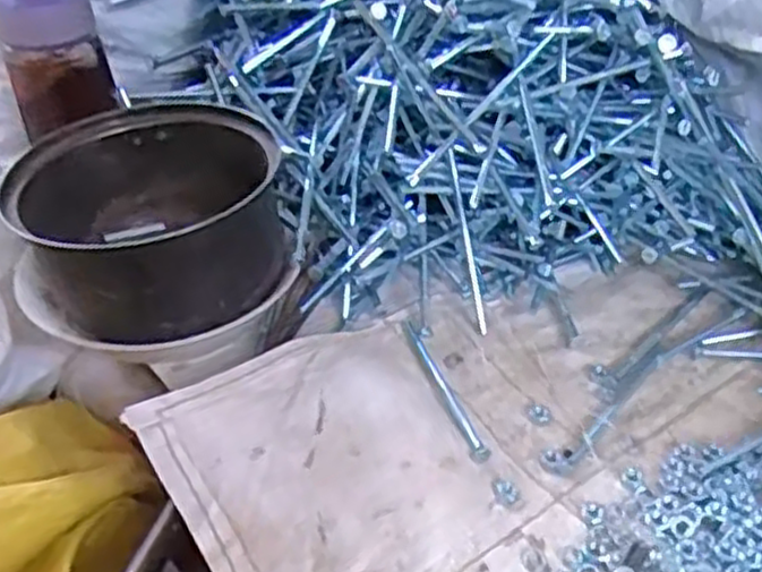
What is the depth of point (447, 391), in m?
0.555
